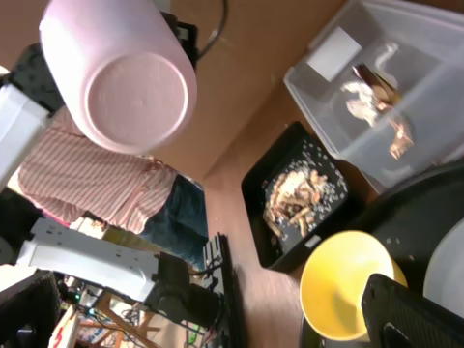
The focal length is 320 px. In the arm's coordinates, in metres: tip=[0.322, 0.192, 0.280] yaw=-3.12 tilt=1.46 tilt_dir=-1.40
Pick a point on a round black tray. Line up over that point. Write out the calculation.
Round black tray: at (416, 212)
Where the gripper would land: below the picture
Gap right in the picture ~ 0.015 m
Gap up in the picture ~ 0.217 m
Picture right, in the arm's axes = (cos(yaw), sin(yaw)) = (cos(-3.12), sin(-3.12)) = (-1.000, -0.022)
Picture up, in the arm's axes = (-sin(yaw), cos(yaw)) = (0.022, -1.000)
Move = gap right * picture right + gap up * picture up = 0.015 * (-1.000, -0.022) + 0.217 * (0.022, -1.000) = (-0.010, -0.217) m
Target = tip + move = (0.322, 0.192) + (-0.010, -0.217) = (0.312, -0.025) m
Length of the move = sqrt((-0.010)**2 + (-0.217)**2) = 0.217 m
Lined up before the move (within 0.02 m)? 0.217 >= 0.02, so no
